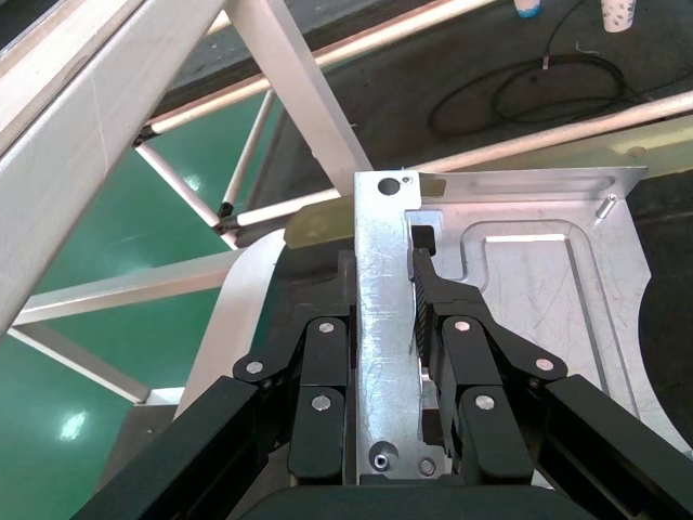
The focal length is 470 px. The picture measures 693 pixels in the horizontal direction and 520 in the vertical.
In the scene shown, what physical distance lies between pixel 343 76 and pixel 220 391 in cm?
143.6

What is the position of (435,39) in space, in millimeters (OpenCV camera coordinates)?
(246, -605, 1290)

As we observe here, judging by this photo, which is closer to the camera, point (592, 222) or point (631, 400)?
point (631, 400)

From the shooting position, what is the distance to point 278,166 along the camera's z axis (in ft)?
4.28

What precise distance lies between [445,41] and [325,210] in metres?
1.10

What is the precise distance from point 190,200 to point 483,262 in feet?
3.34

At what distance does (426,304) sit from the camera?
0.13 metres

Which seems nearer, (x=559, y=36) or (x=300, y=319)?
(x=300, y=319)

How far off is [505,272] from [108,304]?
58.1cm

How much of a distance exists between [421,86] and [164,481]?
1219 mm

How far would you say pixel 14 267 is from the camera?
14.1 cm

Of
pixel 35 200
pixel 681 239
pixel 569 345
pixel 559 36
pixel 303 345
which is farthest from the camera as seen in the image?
pixel 559 36

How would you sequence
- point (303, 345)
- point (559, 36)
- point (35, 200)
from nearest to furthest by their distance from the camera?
1. point (303, 345)
2. point (35, 200)
3. point (559, 36)

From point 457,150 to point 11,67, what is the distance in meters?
0.90

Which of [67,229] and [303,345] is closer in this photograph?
[303,345]

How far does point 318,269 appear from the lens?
0.32m

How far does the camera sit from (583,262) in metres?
0.20

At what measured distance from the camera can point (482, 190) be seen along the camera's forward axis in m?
0.20

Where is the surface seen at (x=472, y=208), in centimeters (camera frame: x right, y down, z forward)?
(5.5, -2.2, 20.5)

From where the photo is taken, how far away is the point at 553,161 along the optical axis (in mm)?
279

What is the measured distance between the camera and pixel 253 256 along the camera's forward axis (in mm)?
394

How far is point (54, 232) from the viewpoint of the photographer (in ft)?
0.51

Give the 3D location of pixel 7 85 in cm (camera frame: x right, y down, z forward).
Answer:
(-10.8, -5.6, 15.2)
